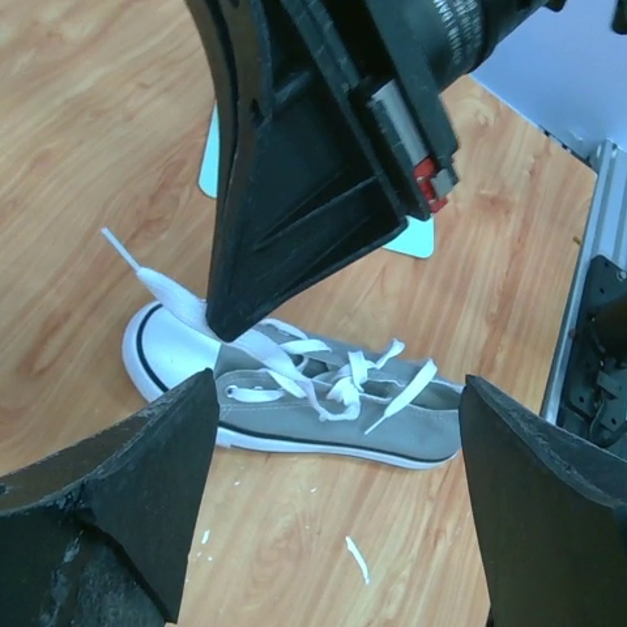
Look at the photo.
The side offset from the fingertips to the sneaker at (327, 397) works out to 0.9 cm left.
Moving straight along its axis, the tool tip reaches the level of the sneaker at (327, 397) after 10.8 cm.
